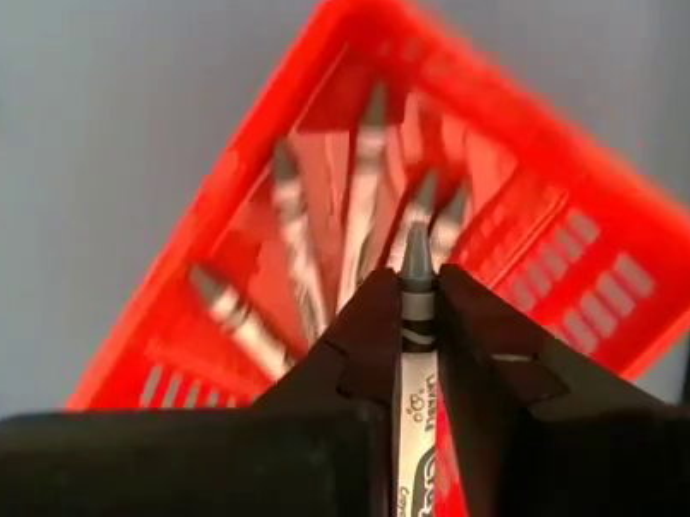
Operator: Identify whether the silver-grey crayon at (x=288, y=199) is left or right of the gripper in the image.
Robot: Left.
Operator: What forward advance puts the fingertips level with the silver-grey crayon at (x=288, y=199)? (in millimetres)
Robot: 56 mm.
